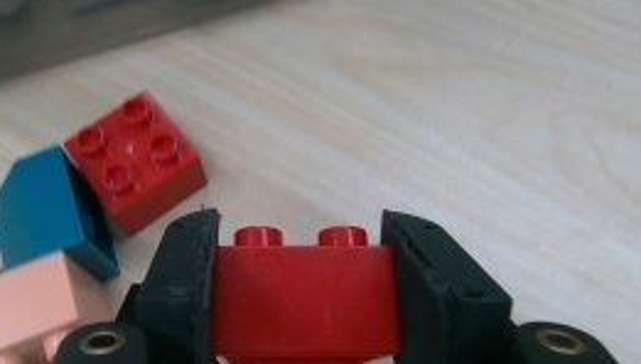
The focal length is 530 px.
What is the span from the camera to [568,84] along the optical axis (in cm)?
19.8

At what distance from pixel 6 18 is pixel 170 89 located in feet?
0.189

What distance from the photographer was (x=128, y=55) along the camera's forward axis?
0.197m

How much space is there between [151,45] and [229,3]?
0.033 metres

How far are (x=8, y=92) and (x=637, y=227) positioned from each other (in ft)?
0.714

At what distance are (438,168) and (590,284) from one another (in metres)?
0.056

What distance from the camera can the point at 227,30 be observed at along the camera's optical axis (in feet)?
0.669

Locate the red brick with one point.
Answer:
(305, 303)

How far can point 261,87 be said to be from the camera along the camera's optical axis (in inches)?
7.58

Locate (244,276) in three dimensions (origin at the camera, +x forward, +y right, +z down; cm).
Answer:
(9.2, -1.4, 1.7)

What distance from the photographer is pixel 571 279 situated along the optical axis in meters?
0.167

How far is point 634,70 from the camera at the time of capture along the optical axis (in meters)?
0.202

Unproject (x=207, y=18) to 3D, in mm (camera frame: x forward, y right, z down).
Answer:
(204, -44, -62)

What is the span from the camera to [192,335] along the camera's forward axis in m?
0.071

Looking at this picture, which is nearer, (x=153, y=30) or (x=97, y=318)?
(x=97, y=318)

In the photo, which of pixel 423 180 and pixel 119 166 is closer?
pixel 119 166

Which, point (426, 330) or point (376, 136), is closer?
point (426, 330)

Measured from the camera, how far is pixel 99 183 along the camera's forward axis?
15.1 cm
